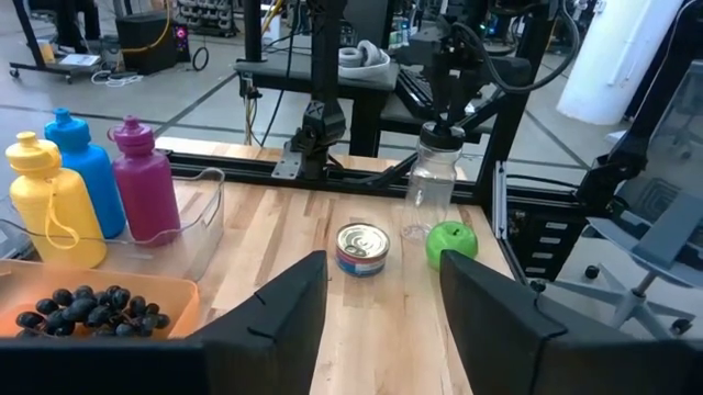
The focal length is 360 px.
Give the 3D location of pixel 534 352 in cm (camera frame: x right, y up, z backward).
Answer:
(3.1, -2.6, -6.1)

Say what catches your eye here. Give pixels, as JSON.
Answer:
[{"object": "clear jar", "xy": [431, 180]}]

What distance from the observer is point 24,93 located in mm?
3463

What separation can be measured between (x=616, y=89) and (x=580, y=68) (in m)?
0.455

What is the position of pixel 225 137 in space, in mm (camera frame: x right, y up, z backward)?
(-1115, 546, -3071)

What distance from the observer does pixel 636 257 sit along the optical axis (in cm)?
125.1

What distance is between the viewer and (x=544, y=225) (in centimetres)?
76.7

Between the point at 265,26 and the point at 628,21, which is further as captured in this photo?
the point at 628,21

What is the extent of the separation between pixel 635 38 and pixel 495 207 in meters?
4.269

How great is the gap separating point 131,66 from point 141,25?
491 mm

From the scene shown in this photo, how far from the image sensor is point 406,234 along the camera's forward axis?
0.647m

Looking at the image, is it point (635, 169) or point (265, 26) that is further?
point (265, 26)

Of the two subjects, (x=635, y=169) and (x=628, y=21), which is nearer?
(x=635, y=169)

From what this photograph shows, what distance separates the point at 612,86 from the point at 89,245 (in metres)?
4.891

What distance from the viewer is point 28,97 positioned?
3.419 metres

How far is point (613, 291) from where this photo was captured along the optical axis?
5.338ft

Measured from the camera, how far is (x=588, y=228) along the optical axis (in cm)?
144.8

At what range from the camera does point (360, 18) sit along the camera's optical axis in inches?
37.54
